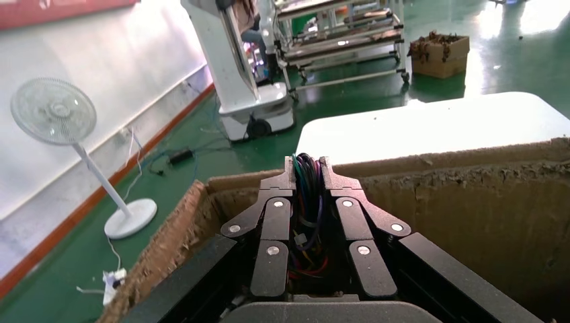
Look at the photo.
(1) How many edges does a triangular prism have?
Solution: Nine edges.
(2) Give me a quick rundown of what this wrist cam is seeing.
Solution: The gripper is over an open cardboard box with rough, torn edges, and a bundle of coloured wires shows between its jaws. Past the box there's a white tabletop-like surface, a white pedestal fan by the wall, and a wheeled metal rack on a green floor. Another cardboard box sits on the floor further back.
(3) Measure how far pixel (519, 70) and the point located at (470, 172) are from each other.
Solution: Pixel (519, 70) and the point located at (470, 172) are 9.7 ft apart.
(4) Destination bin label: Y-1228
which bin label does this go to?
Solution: It goes to the bin labelled Y-1228.
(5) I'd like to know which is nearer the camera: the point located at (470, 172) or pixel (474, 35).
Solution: Of the point located at (470, 172) and pixel (474, 35), nearest the camera position is the point located at (470, 172).
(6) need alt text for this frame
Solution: A black robot gripper over a torn cardboard box in a green-floored workspace.
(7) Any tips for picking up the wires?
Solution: Grip gently, don't yank or pinch them.
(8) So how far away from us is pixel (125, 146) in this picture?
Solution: From where the picture was taken, pixel (125, 146) is about 9.0 ft away.
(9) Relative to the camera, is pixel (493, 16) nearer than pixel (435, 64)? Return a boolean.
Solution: False
